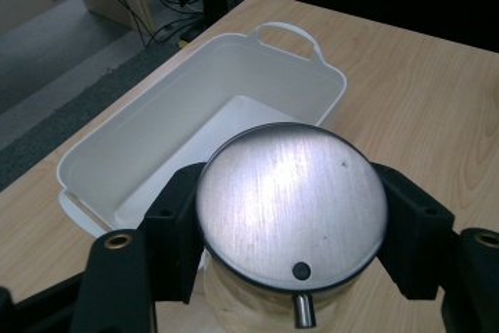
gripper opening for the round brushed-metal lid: 0.048 m
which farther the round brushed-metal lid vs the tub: the tub
